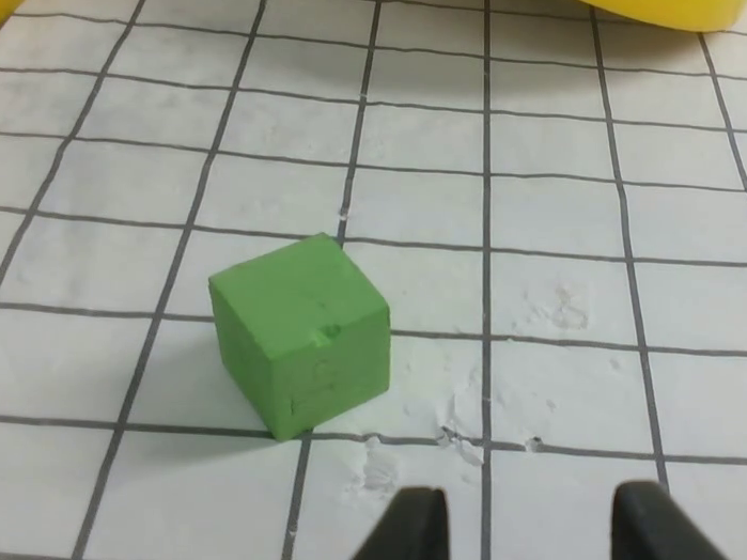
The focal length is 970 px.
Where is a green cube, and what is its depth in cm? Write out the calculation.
Pixel: (300, 308)
Edges: (266, 254), (343, 410)
Size in the image = sqrt((343 - 266)^2 + (410 - 254)^2) = 174 px
Actual size: about 4.6 cm
Depth = focal length * actual size / size in the image = 970 * 4.6 / 174 = 25.6 cm
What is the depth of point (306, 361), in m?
0.237
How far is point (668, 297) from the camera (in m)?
0.307
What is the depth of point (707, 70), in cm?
41.0
